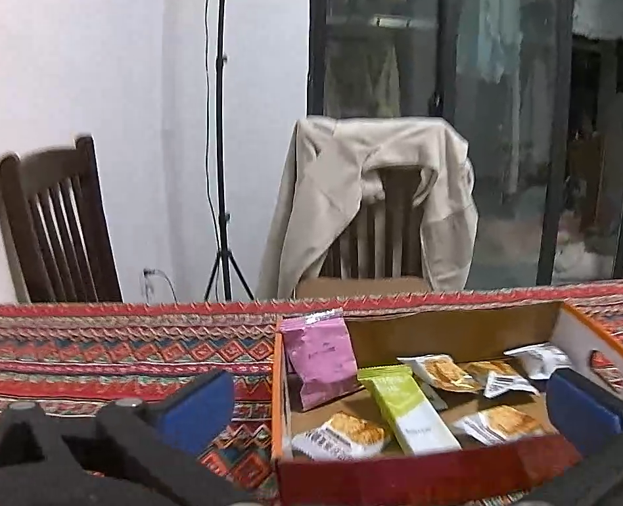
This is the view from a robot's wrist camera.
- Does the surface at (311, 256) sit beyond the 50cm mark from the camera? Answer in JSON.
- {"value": true}
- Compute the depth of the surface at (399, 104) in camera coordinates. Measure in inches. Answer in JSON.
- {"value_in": 81.9}
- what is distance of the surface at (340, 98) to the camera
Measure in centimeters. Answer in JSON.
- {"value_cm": 205.8}
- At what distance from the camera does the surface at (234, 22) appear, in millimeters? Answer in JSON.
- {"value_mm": 1760}
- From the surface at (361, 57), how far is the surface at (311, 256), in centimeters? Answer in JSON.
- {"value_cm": 111.1}
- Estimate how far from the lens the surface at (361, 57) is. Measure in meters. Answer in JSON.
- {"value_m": 2.006}
